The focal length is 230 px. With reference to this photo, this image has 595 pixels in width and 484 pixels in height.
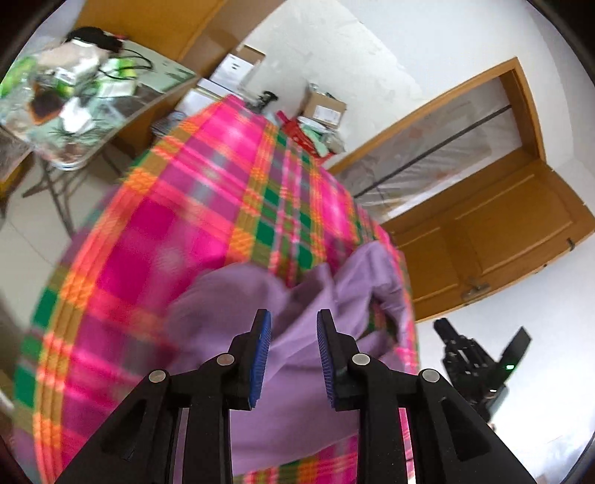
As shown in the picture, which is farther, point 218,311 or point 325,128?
point 325,128

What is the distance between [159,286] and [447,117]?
1.860 meters

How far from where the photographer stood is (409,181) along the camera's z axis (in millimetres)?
1675

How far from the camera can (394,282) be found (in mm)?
466

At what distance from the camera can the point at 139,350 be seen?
0.154 meters

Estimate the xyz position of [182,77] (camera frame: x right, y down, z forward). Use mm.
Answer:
(-366, -574, 505)

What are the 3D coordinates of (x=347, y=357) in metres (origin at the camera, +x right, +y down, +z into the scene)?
(0.020, 0.039, 0.082)

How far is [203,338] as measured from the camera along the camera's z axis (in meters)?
0.153

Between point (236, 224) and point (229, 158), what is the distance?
0.126m

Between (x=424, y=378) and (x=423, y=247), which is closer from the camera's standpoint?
(x=424, y=378)

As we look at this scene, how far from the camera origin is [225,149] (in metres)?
0.336

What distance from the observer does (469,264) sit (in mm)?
1127

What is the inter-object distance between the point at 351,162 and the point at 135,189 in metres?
1.382

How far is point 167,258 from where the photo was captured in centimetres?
20.9

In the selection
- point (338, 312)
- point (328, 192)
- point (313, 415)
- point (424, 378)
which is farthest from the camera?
point (328, 192)

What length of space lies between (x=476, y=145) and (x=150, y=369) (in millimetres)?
2134

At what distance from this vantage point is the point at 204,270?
23.5cm

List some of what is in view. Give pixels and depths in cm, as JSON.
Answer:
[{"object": "purple garment", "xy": [297, 335], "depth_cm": 18.6}, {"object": "plaid-covered bed", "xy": [178, 231], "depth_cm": 22.9}]
